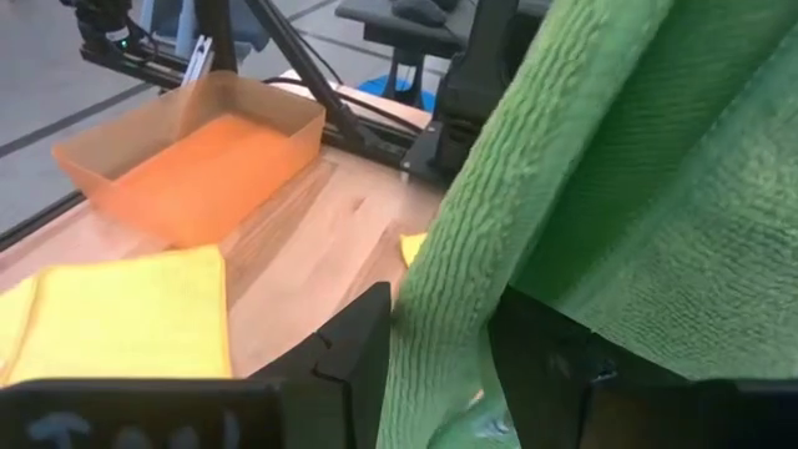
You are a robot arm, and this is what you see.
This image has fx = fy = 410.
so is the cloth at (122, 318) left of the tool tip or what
Yes.
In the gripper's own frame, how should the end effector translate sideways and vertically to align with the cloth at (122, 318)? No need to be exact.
Left 26 cm; down 15 cm.
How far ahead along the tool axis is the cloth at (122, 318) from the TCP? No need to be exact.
21 cm.
